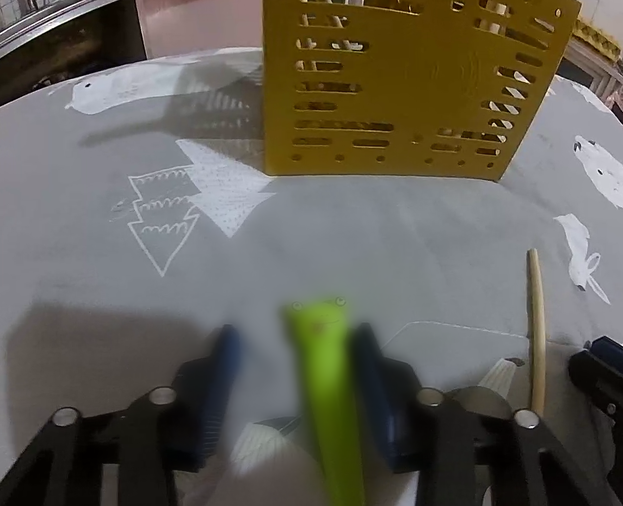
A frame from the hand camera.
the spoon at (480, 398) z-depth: 0.114 metres.
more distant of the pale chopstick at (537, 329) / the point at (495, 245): The point at (495, 245).
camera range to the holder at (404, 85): 0.136 metres.
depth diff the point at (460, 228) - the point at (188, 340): 0.043 metres.
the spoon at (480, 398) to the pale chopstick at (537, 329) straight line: 0.047 metres.
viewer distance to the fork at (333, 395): 0.106 metres.
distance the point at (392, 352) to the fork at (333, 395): 0.031 metres.
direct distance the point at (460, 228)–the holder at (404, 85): 0.077 metres.
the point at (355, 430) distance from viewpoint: 0.103 metres.
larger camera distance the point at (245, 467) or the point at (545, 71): The point at (545, 71).
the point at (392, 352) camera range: 0.125 metres.
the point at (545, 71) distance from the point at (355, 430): 0.190 metres.
